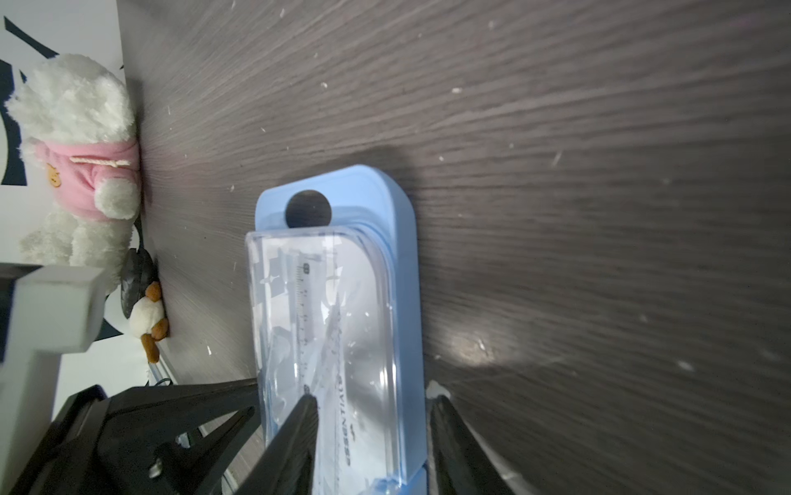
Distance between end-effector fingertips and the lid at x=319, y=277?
5.0 cm.

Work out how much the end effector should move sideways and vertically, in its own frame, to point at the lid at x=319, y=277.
Left: 2.6 cm, up: 2.9 cm.

